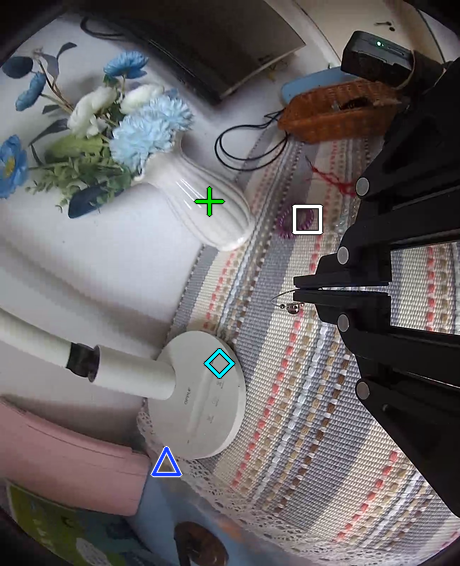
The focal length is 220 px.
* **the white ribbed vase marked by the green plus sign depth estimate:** 23.8 centimeters
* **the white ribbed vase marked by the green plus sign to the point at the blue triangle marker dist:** 33.6 centimeters
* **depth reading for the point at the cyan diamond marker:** 21.7 centimeters
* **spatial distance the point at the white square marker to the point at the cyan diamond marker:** 19.4 centimeters
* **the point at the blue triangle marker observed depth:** 20.6 centimeters
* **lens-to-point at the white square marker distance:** 24.8 centimeters
